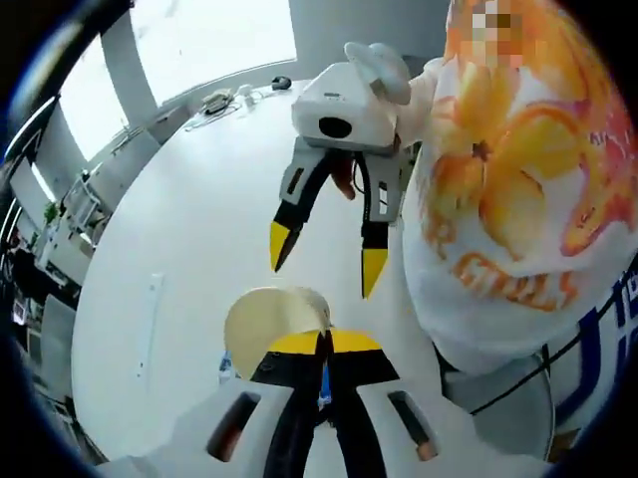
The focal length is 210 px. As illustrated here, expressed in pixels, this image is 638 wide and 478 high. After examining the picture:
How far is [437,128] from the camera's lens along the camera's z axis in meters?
0.156

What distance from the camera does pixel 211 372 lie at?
0.901 ft

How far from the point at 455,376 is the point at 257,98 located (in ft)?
5.185

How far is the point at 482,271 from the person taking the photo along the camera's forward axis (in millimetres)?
136

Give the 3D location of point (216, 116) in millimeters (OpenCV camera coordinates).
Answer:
(-678, -758, 1038)

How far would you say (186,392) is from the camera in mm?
245

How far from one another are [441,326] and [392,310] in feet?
0.397

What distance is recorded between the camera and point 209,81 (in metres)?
1.537

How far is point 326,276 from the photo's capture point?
1.223ft

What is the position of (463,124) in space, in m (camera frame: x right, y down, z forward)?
(0.110, -0.089, 0.124)

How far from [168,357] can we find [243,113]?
3.808 feet

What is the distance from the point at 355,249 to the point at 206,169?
59.7 centimetres

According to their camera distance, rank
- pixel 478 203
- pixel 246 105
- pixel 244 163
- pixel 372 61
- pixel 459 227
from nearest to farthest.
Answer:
1. pixel 372 61
2. pixel 478 203
3. pixel 459 227
4. pixel 244 163
5. pixel 246 105

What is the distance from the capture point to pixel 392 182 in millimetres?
167

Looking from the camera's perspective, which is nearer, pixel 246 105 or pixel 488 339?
pixel 488 339

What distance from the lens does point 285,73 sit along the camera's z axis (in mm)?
1559

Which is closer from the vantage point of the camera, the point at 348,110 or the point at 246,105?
the point at 348,110
